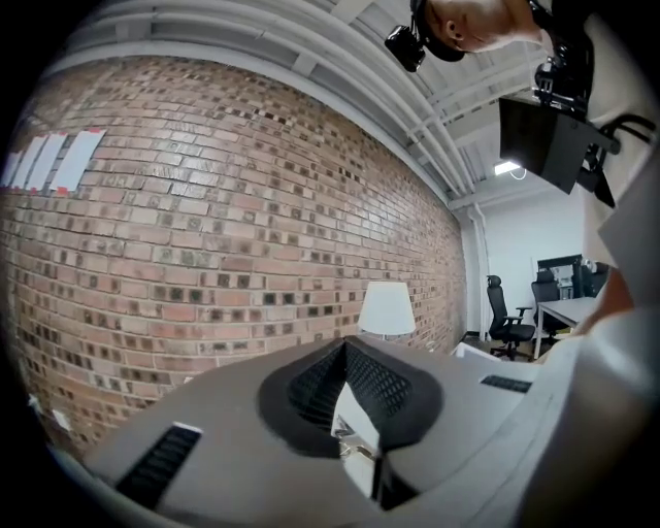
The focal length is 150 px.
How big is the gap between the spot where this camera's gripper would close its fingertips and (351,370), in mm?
29

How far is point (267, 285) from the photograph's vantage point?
54.0cm

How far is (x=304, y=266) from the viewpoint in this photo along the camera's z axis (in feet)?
2.088

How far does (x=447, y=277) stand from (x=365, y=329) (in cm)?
165.3

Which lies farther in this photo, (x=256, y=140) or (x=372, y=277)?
(x=372, y=277)

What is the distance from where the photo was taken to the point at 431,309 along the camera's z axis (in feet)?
4.186

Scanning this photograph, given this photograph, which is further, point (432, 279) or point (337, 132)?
point (432, 279)

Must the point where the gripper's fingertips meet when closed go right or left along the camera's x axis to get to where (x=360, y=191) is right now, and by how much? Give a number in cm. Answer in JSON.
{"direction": "right", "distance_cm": 13.7}

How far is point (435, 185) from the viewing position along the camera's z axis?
1.828m

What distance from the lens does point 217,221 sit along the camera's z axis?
17.88 inches

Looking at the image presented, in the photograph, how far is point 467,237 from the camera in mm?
2321

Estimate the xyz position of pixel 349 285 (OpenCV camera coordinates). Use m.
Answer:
(0.062, 0.126, 0.761)

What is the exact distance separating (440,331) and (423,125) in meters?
2.012

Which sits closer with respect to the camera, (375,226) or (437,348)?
(375,226)

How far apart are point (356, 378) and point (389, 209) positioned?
1.115m

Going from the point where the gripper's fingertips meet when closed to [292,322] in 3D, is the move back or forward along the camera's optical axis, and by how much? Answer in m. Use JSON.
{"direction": "forward", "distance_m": 0.465}

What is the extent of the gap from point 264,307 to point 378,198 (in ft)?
3.060

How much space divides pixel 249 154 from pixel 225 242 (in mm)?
392

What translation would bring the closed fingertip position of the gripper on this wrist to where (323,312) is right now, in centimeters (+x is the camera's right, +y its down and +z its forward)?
(-6.6, 18.1, 55.0)

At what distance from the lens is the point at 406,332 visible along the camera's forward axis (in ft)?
1.486

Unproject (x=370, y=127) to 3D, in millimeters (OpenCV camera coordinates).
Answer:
(295, -1146, 1085)

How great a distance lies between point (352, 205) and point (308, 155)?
0.355m

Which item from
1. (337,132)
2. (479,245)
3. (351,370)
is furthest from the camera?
(479,245)

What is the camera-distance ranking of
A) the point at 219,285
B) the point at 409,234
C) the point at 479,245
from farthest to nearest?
1. the point at 479,245
2. the point at 409,234
3. the point at 219,285

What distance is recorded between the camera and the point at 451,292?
1.682 m

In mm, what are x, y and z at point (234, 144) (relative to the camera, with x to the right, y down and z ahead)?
(-426, -481, 491)

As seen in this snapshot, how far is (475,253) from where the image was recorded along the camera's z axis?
2.196 meters
